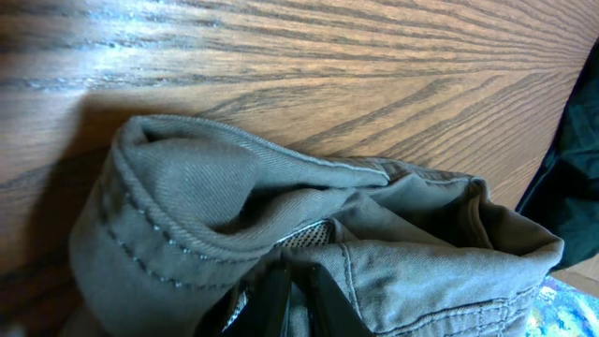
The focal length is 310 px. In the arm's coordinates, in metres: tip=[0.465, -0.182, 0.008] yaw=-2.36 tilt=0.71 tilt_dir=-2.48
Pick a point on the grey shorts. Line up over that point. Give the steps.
Grey shorts: at (187, 196)
Spot straight below the gripper: (263, 243)
Gap right in the image ≈ -0.026 m
Gap up in the image ≈ 0.043 m
Image right, in the arm's axes = (cos(yaw), sin(yaw)) = (cos(-2.36), sin(-2.36)) = (-0.710, -0.704)
Image up, in the arm's axes = (-sin(yaw), cos(yaw)) = (0.704, -0.710)
Move = gap right * image right + gap up * image up = -0.026 * (-0.710, -0.704) + 0.043 * (0.704, -0.710) = (0.049, -0.012) m
Goal = tip + move = (0.465, -0.182) + (0.049, -0.012) = (0.514, -0.194) m
Length of the move = sqrt(0.049^2 + (-0.012)^2) = 0.050 m
Already lined up (within 0.02 m)? 0.050 >= 0.02, so no
